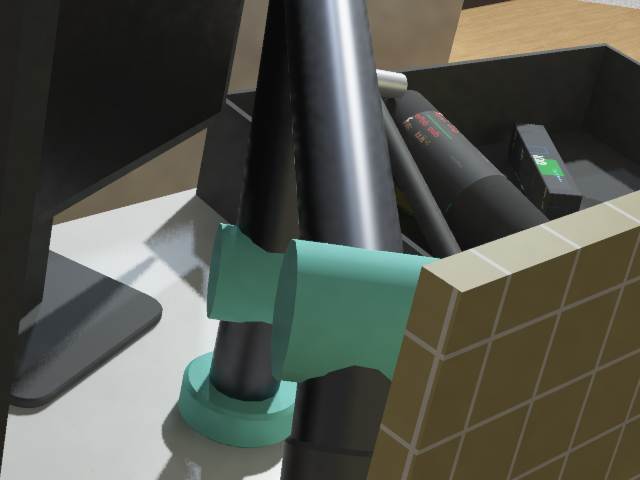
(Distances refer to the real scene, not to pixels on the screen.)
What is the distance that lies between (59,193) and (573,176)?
766 mm

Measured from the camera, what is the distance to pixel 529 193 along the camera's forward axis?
1872mm

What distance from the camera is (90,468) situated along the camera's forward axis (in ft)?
4.307

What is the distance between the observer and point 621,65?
2.035 m

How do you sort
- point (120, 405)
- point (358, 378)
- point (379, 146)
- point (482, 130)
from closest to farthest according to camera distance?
point (358, 378), point (379, 146), point (120, 405), point (482, 130)

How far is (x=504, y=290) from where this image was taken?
0.609 meters

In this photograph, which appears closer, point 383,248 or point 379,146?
point 383,248

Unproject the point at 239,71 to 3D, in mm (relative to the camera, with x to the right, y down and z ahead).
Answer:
(-101, -212, 2067)

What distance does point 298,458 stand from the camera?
897 millimetres

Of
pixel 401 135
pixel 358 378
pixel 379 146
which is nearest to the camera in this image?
pixel 358 378

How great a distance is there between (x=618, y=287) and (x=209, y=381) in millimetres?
752

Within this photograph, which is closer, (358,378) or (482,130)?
(358,378)

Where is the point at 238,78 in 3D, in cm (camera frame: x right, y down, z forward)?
(-10.3, -20.4, 207.2)

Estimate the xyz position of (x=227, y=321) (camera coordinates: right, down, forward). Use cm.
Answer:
(-7.6, 6.7, 135.2)

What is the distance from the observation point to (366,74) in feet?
3.592

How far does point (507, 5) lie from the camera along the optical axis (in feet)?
14.583

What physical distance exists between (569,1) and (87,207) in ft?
9.301

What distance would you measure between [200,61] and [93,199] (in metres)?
0.462

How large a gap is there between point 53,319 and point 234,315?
0.223 m

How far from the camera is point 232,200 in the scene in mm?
1700

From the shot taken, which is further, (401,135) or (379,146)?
(401,135)

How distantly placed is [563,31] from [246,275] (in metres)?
3.177

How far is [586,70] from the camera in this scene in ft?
6.730
